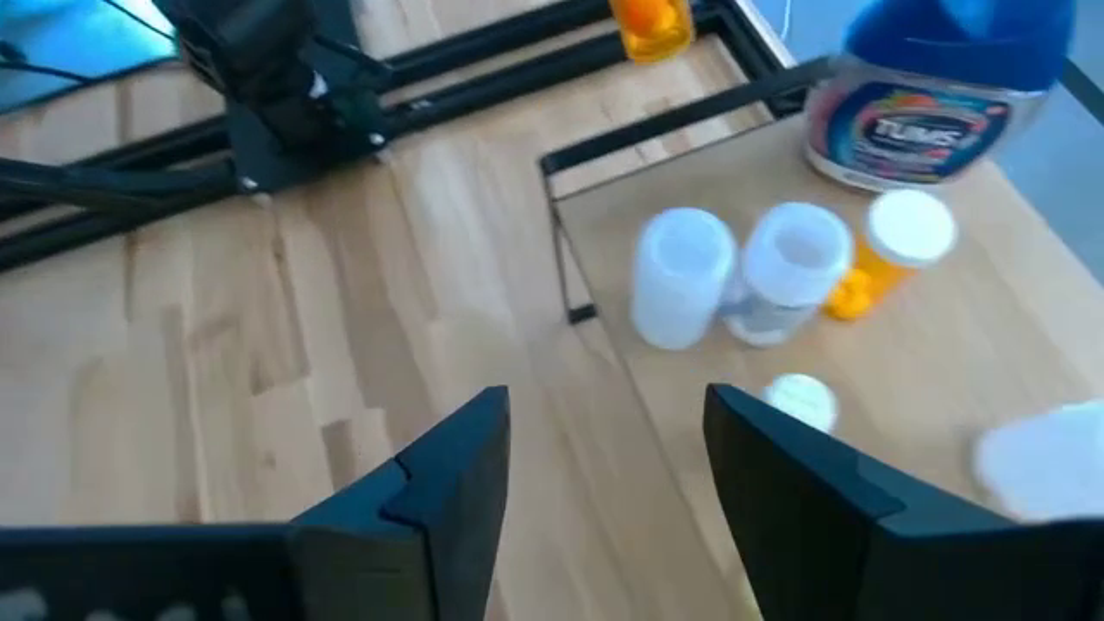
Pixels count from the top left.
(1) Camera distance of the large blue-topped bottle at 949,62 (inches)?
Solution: About 7.3 in
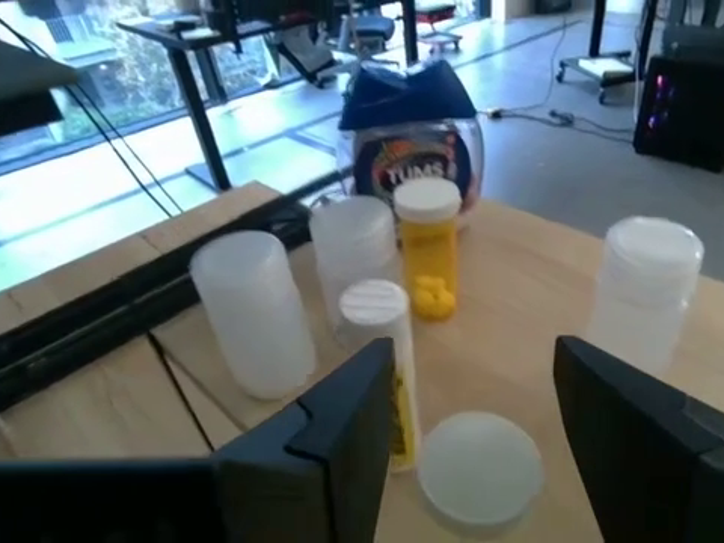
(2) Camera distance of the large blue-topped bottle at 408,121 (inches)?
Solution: About 9.2 in
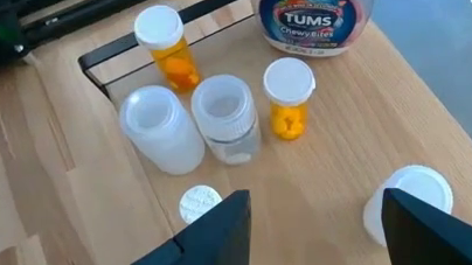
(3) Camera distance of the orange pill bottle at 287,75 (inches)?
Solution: About 7.9 in
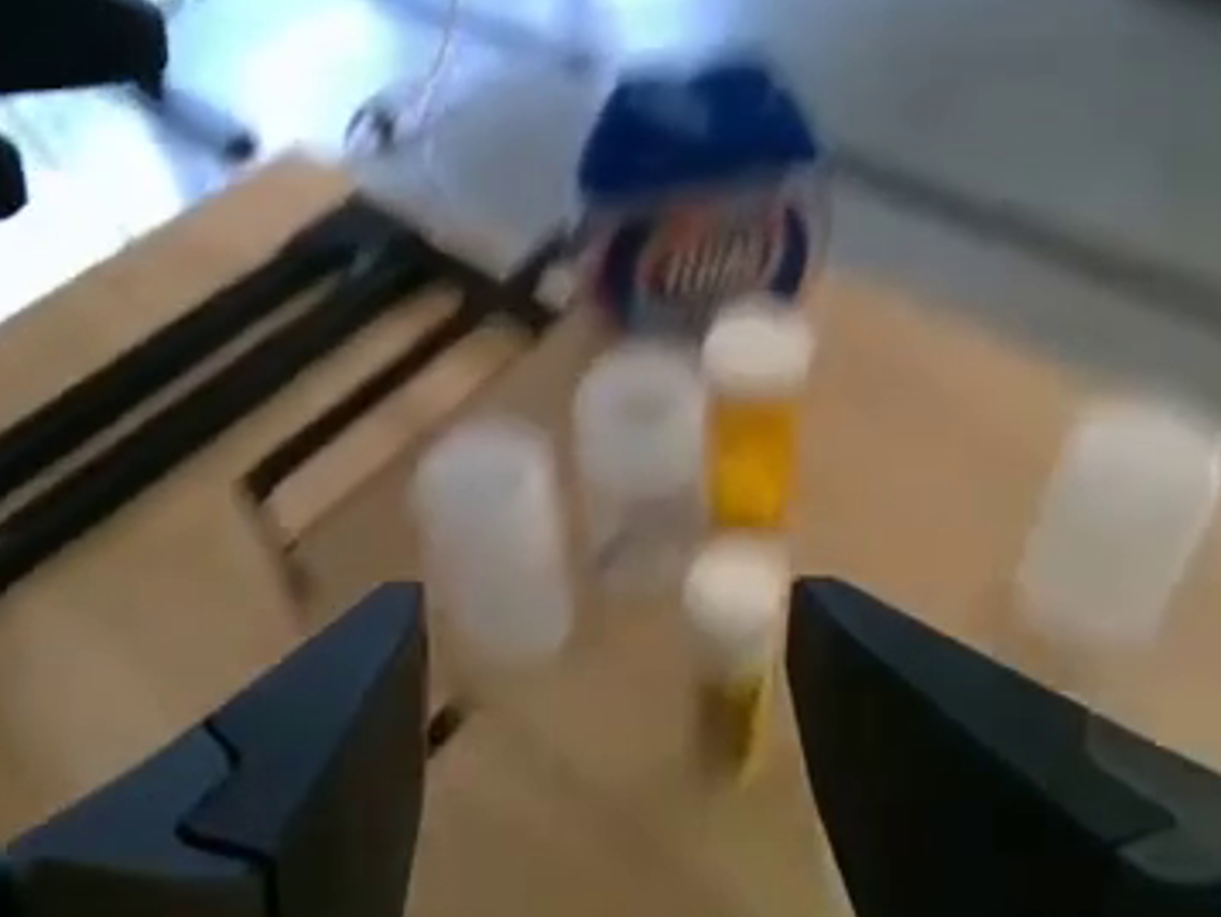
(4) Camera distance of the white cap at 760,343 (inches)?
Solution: About 10.7 in
